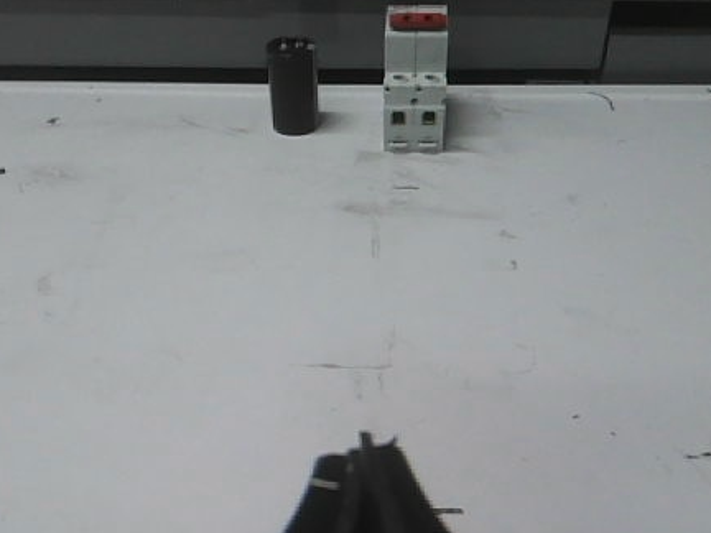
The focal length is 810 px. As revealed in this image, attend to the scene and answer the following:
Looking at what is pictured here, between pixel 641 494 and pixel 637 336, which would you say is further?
pixel 637 336

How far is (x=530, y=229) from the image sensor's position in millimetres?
415

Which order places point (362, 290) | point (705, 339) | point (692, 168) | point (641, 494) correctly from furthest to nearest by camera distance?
point (692, 168), point (362, 290), point (705, 339), point (641, 494)

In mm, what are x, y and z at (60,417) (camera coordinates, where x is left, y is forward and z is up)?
(115, 316, -59)

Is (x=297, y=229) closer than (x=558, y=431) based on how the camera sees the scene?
No

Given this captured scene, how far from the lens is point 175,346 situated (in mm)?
349

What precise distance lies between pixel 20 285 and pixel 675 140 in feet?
1.216

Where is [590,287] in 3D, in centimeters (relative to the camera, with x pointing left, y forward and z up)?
(-10.8, 37.5, -1.0)

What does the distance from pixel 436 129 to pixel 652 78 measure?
0.180 meters

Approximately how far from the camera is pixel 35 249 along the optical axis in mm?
410

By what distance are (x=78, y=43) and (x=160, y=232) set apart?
213mm

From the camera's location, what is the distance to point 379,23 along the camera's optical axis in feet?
1.768

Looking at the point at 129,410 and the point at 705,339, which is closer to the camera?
the point at 129,410

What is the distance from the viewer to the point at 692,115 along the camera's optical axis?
0.509m

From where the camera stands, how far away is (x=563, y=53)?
1.793 ft

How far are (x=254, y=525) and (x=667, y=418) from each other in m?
0.159

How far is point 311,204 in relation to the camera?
43.9cm

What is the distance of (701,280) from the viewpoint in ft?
1.238

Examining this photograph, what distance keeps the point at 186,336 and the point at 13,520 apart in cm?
10.5

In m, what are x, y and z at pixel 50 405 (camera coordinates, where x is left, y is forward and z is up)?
(0.121, 0.321, -0.055)

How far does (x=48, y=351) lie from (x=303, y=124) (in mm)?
218

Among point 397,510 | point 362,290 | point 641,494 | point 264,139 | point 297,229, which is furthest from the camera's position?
point 264,139

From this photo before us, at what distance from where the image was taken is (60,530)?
273 millimetres
